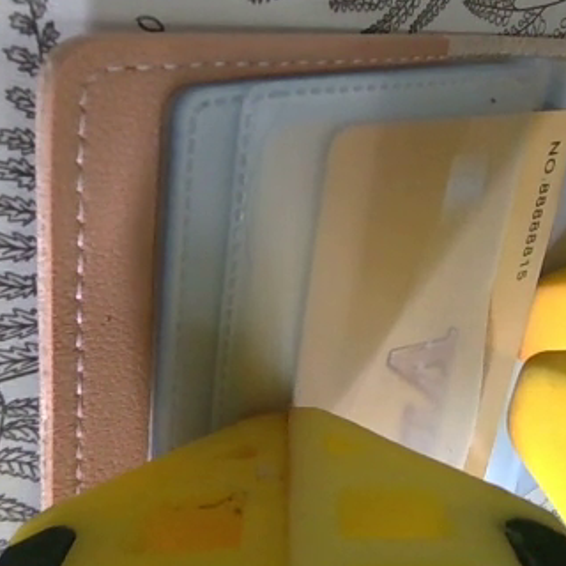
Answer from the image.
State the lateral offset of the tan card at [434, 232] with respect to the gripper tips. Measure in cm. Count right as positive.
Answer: 2.1
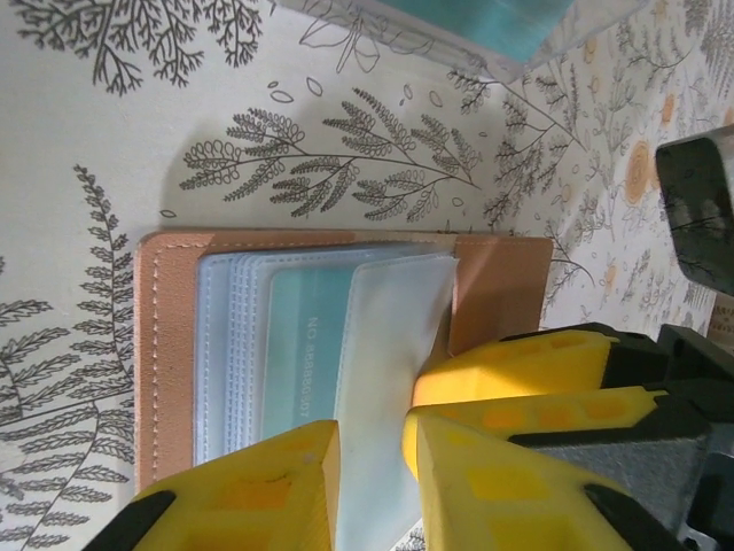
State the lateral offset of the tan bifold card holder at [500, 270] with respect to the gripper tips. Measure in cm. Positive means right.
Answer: 4.7
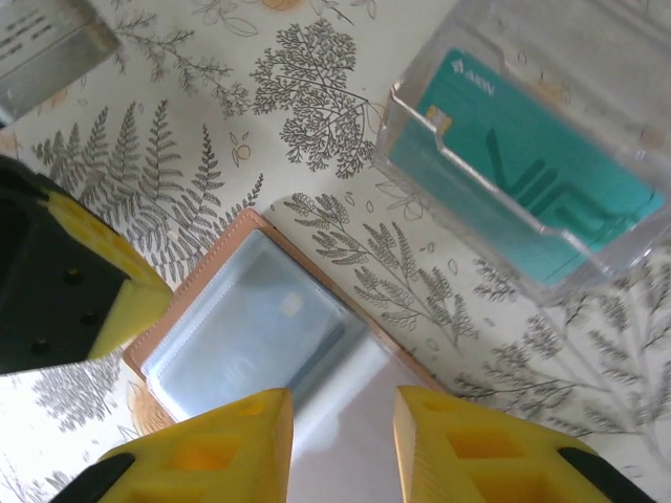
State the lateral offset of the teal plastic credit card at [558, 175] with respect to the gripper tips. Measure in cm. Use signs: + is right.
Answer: 7.8
